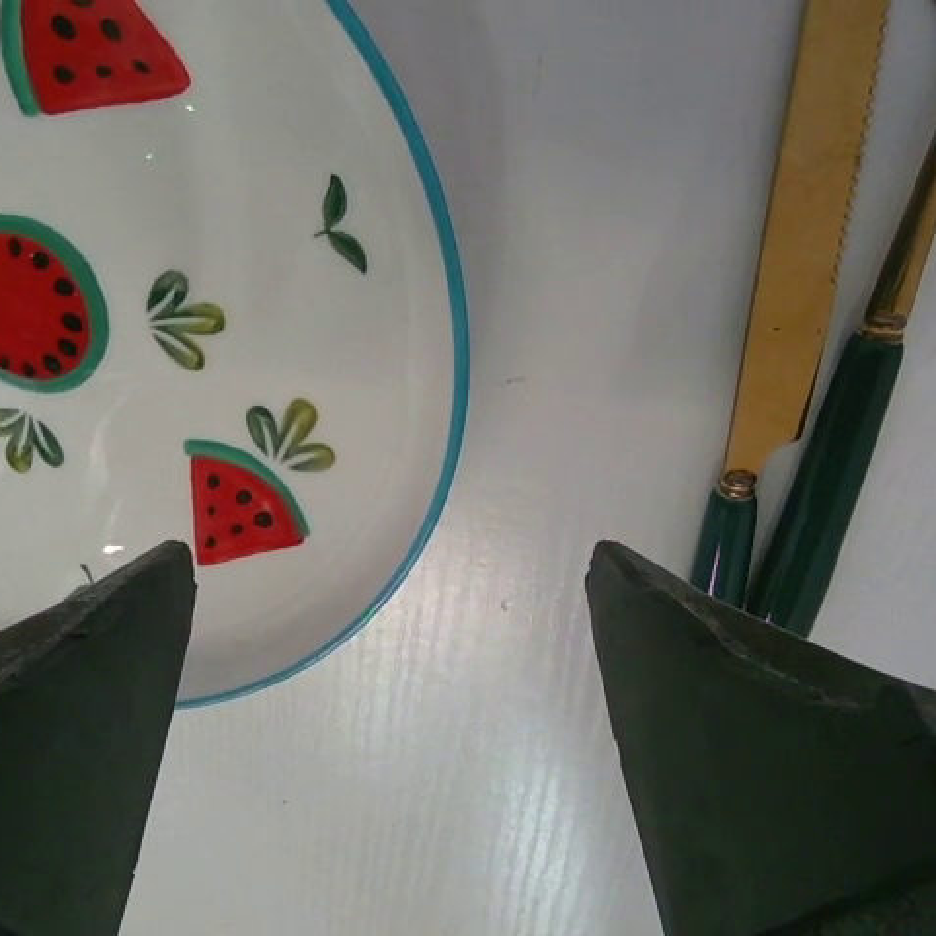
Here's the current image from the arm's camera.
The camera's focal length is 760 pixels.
the plate at 116,293 sideways distance from gripper: Left: 6.0 cm
the gold-bladed knife at 841,30 left or right of hand: Right
lens-to-gold-bladed knife at 841,30 distance: 13.0 cm
